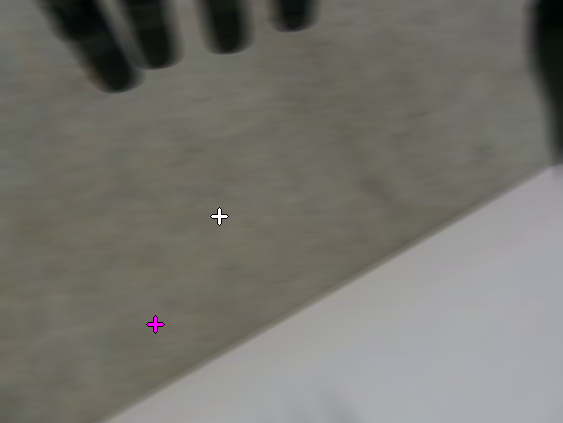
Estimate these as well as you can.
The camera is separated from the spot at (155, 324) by 64 centimetres.
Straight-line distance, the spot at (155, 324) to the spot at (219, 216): 17 centimetres.
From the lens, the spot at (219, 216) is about 64 centimetres away.
